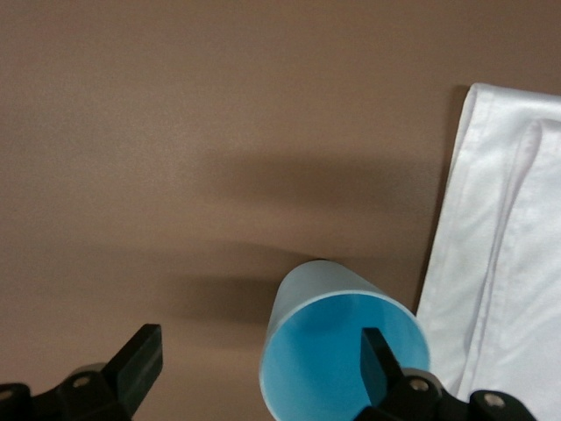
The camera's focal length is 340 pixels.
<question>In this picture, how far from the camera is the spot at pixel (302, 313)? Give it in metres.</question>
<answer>0.230 metres.</answer>
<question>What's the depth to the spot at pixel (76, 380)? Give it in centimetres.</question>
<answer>10.4 centimetres.</answer>
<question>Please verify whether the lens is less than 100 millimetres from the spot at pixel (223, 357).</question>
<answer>Nope.</answer>
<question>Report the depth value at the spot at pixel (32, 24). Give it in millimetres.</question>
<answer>198 millimetres.</answer>
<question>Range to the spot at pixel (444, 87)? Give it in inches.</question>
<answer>8.5 inches.</answer>
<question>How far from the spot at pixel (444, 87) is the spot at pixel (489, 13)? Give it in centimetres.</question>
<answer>5.1 centimetres.</answer>
